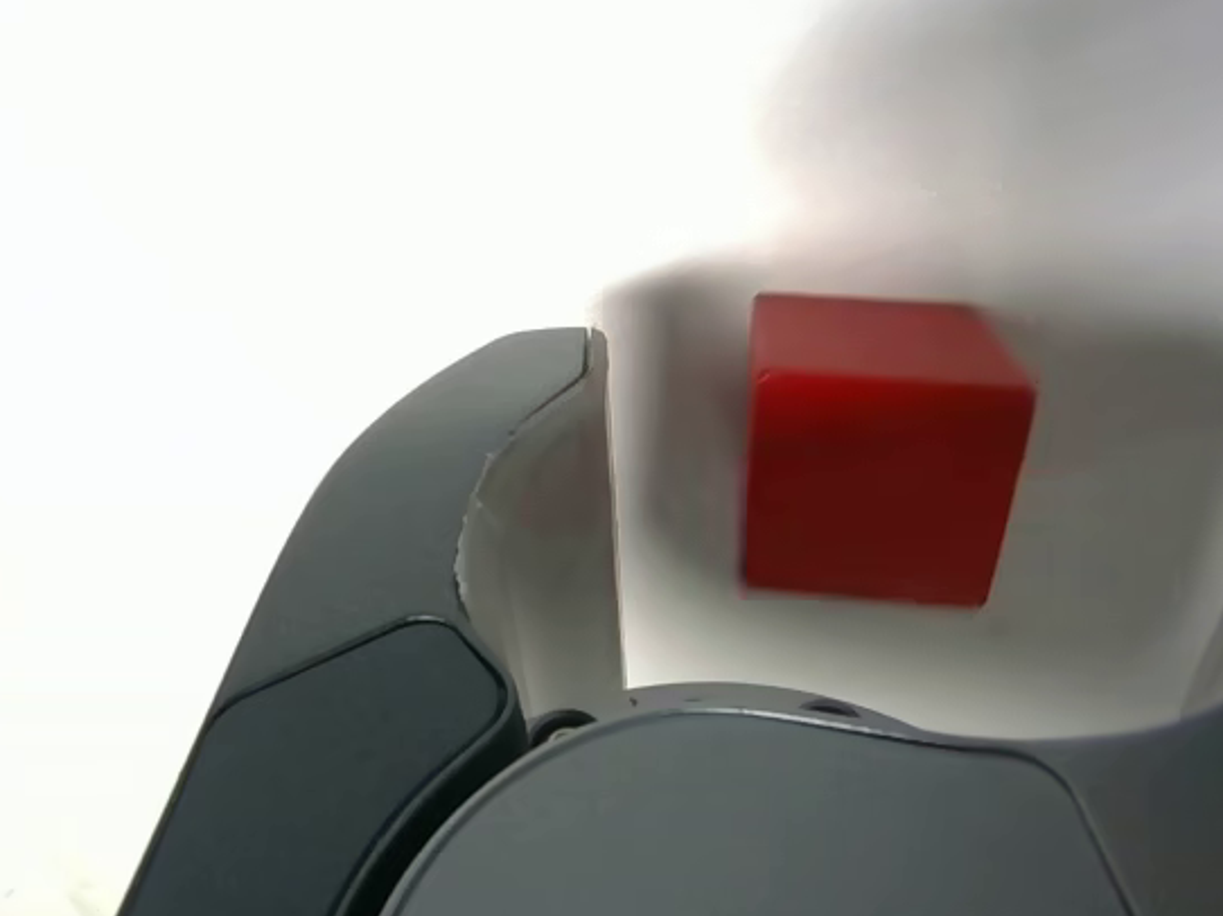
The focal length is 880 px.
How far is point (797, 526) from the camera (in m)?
0.132
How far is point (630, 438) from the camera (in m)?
0.183
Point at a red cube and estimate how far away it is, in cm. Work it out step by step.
Location: (883, 447)
Edge pixels: (747, 443), (1022, 459)
Size in pixels = √((1022 − 747)² + (459 − 443)²) = 275 px
True size ≈ 3.9 cm
Depth = focal length × true size / size in pixels = 880 × 3.9 / 275 = 12.5 cm
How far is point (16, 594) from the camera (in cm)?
23.4
